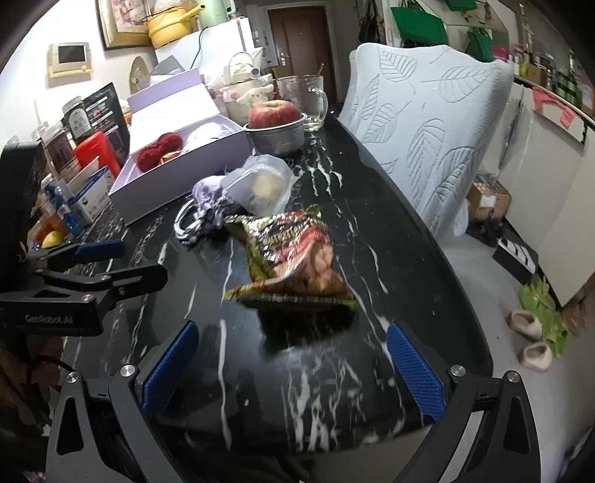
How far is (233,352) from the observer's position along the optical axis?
0.464 ft

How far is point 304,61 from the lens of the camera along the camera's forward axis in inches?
109.33

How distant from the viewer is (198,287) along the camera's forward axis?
18.3cm

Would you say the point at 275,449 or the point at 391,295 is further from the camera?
the point at 391,295

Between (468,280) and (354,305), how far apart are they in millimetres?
1136

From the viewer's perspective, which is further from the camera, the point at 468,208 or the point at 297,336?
the point at 468,208

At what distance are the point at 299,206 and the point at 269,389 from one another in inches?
6.94

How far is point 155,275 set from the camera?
13.4 centimetres

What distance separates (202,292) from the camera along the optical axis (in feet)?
0.587

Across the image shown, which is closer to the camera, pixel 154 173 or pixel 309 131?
pixel 154 173

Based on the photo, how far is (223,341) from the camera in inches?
5.83

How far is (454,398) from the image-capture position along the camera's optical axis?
1.90 inches

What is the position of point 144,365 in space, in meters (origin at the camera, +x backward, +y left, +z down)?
(-0.068, 0.057, 0.043)

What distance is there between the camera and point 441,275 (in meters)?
0.155

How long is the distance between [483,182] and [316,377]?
1.582 m

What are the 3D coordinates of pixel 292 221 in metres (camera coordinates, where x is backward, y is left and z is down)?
(-0.146, 0.001, -0.021)

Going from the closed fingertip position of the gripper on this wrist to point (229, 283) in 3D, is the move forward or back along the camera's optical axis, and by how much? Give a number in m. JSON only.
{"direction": "forward", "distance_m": 0.052}

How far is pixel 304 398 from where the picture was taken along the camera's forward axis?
0.380ft

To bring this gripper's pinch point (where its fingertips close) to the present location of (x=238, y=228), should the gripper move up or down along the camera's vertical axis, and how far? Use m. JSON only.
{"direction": "up", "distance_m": 0.054}

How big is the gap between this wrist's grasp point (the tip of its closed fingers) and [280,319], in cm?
2.8

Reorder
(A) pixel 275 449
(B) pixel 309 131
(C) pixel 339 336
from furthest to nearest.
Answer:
(B) pixel 309 131, (C) pixel 339 336, (A) pixel 275 449

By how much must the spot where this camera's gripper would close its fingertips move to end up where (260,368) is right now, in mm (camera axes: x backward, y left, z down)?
(-3, 22, 37)

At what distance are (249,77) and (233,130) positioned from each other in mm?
180

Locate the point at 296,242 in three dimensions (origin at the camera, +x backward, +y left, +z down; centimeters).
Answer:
(-13.7, -0.2, -0.7)

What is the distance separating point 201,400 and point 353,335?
110 millimetres

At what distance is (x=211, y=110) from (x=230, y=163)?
0.822 ft

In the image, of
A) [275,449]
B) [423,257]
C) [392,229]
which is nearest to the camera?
[275,449]
